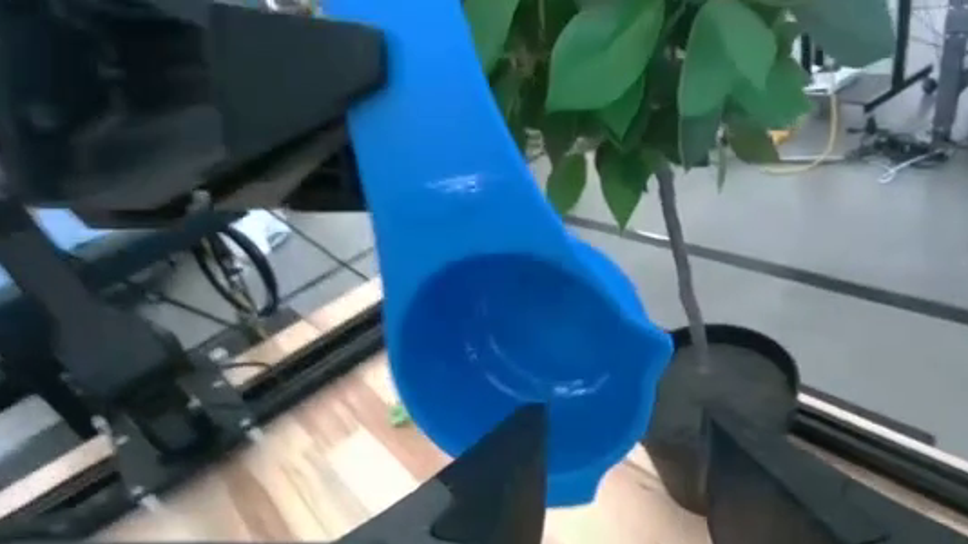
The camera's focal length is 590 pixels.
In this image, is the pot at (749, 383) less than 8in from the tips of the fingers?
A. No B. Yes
A.
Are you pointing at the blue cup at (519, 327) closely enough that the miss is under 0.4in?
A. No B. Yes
A.
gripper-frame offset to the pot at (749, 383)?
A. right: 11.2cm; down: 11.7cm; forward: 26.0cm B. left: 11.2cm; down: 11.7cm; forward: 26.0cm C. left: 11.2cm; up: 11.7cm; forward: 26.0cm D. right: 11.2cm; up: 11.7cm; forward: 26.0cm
A.
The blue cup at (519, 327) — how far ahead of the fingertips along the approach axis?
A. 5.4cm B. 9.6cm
A.
